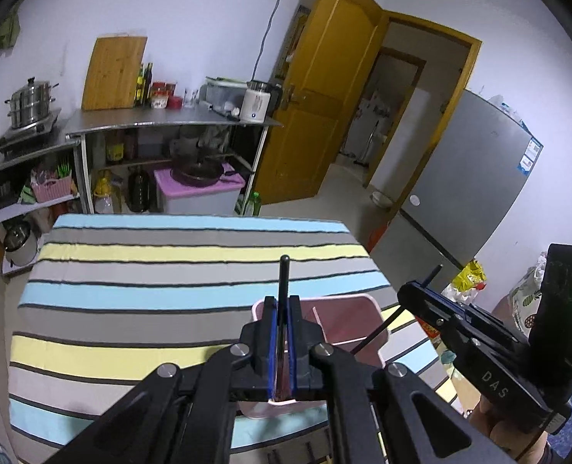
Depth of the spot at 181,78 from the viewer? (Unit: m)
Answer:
1.12
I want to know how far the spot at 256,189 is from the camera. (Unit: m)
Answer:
1.71
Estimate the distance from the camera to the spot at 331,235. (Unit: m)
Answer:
0.61
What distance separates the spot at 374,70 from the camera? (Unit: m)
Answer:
2.73
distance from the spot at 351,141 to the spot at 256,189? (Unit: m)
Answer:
2.46
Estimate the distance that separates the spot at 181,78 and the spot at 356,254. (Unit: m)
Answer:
1.40
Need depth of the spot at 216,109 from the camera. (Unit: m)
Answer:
1.24
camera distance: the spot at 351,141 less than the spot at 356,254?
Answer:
No
